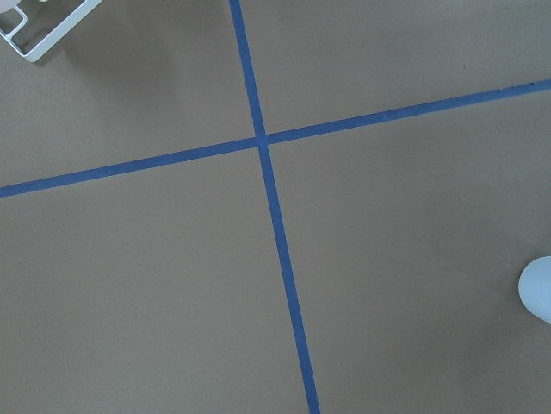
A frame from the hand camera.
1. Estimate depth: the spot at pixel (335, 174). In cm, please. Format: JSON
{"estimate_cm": 38.3}
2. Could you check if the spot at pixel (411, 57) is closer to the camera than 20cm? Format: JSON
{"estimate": false}
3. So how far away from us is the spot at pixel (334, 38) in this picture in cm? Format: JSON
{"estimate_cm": 38.7}
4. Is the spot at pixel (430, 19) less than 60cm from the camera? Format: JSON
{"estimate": true}
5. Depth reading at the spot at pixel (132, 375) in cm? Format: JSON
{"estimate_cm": 37.9}
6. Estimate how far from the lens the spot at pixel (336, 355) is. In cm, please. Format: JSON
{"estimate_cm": 37.8}
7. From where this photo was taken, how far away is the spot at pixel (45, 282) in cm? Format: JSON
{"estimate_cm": 38.2}
